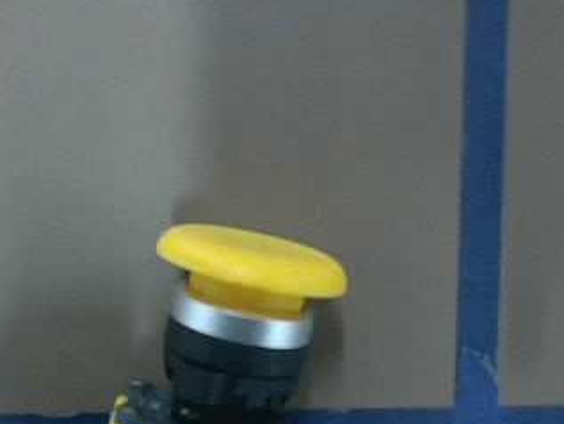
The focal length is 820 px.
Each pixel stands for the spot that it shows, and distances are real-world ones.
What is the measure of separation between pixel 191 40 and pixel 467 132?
0.065 meters

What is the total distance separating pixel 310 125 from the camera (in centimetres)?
18.6

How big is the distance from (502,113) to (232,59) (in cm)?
6.2

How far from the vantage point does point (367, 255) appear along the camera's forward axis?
0.619ft

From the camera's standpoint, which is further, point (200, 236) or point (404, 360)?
point (404, 360)

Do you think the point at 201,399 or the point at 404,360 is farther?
the point at 404,360

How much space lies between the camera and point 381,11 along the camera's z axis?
0.186 metres

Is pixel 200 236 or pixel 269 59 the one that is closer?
pixel 200 236

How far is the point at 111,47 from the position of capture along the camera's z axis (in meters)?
0.181

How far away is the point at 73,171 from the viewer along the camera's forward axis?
18.1 centimetres

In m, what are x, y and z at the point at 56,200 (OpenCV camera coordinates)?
(-0.050, -0.003, 0.181)

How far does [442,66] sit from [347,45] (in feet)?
0.071

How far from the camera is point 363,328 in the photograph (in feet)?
0.622

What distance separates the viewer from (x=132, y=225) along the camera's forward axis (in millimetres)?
183

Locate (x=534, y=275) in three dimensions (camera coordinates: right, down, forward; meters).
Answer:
(0.058, 0.015, 0.192)

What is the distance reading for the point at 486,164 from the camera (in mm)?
190

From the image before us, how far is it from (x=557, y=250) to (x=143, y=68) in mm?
102

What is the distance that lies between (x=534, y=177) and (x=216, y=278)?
0.262ft

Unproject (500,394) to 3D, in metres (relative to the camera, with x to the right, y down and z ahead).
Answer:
(0.051, 0.043, 0.193)

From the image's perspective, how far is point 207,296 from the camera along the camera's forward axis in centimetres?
16.0
